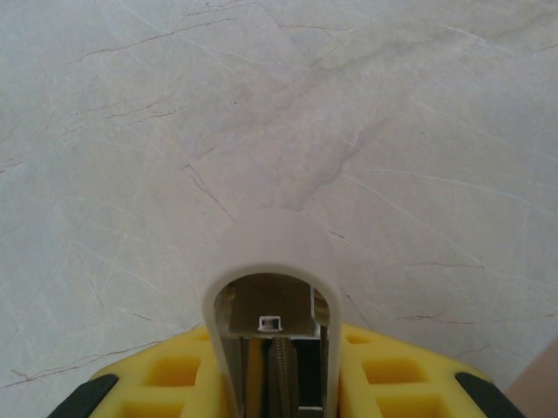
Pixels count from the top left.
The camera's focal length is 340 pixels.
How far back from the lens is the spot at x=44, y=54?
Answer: Approximately 147 millimeters
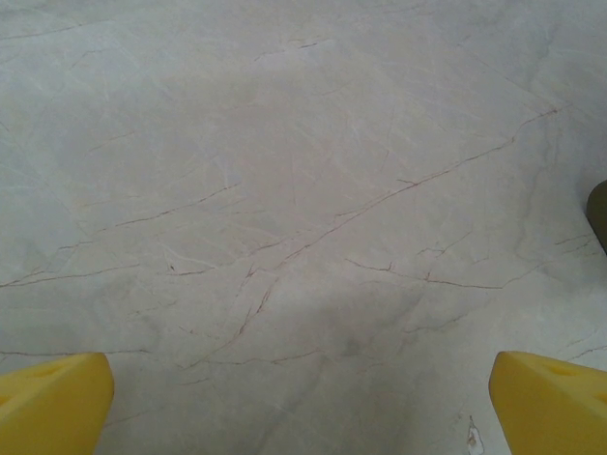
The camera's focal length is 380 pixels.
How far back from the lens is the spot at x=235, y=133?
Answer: Approximately 146 millimeters
